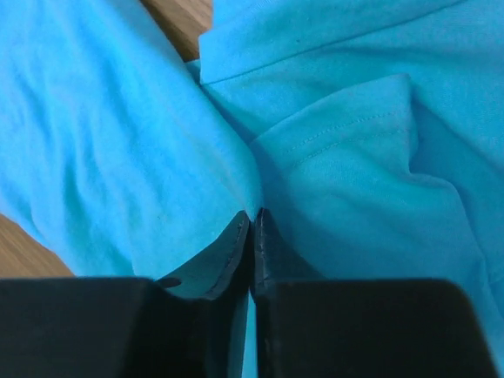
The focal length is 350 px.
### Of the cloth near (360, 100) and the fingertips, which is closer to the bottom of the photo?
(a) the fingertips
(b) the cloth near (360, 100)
a

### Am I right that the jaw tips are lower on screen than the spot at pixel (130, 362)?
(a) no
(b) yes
a

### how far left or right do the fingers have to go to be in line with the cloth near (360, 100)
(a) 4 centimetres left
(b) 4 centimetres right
b

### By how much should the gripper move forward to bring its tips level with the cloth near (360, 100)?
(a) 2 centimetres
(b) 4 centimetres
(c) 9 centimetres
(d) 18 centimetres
a

